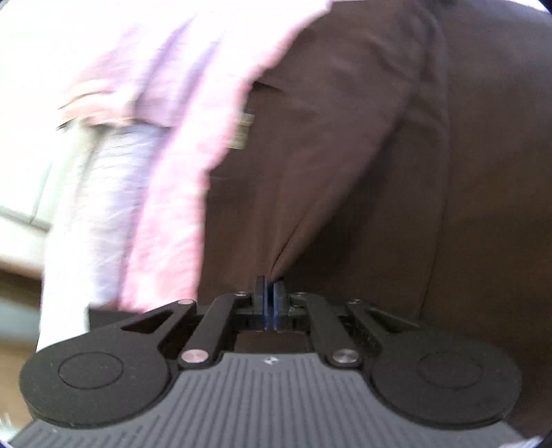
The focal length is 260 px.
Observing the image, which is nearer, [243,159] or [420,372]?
[420,372]

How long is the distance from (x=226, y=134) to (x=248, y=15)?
0.397 m

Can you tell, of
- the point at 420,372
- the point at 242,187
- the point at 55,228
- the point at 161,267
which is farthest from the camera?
the point at 55,228

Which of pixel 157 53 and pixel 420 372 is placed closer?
pixel 420 372

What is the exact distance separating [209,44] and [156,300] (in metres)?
0.527

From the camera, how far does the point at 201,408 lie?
0.042 m

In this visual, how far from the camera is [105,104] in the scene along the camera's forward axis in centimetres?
37.7

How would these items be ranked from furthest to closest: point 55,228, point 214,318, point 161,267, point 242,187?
1. point 55,228
2. point 161,267
3. point 242,187
4. point 214,318

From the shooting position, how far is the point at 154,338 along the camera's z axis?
0.211 ft

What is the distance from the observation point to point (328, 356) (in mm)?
60

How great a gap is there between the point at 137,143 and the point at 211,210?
292 mm

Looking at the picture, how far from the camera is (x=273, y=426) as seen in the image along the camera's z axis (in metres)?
0.039

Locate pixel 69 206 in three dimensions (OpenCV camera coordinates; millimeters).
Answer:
(-632, -48, 606)

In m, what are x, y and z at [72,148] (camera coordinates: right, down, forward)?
(-0.707, -0.260, 0.665)

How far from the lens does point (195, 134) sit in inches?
15.48

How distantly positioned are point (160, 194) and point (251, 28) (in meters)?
0.384

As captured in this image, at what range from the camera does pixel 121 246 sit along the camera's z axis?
429 millimetres

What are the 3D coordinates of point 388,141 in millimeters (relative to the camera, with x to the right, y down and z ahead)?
(88, -61, 175)

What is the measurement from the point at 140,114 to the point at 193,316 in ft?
1.580

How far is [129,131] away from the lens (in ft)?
1.433

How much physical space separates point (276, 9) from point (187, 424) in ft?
1.959

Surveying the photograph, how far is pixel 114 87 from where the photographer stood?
1.182 feet

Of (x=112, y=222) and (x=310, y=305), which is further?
(x=112, y=222)
